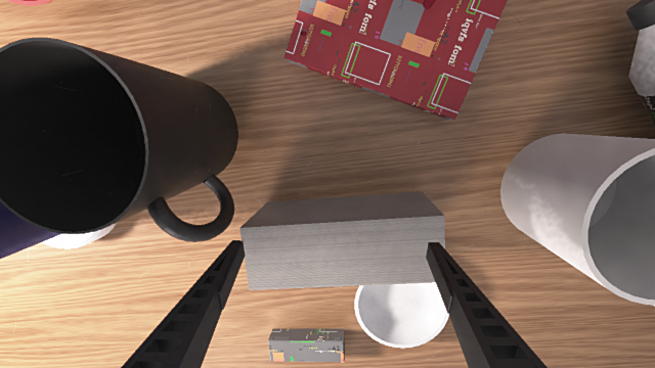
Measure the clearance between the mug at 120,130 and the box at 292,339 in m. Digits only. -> 0.12
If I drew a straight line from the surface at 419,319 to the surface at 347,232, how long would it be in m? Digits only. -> 0.13
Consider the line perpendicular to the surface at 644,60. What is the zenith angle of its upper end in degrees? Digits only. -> 89
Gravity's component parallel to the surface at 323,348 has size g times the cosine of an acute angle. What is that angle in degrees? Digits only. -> 90
